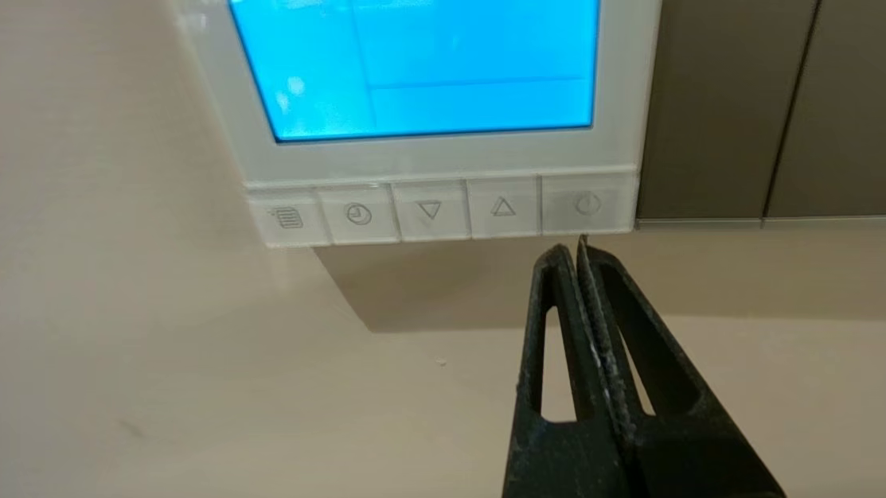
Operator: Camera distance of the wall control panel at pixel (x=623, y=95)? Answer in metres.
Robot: 0.096
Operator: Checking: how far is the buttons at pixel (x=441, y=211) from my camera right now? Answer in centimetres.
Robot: 11.1
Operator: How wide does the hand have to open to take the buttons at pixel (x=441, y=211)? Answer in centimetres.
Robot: 1.6
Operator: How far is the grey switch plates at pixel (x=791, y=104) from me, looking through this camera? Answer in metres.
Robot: 0.098
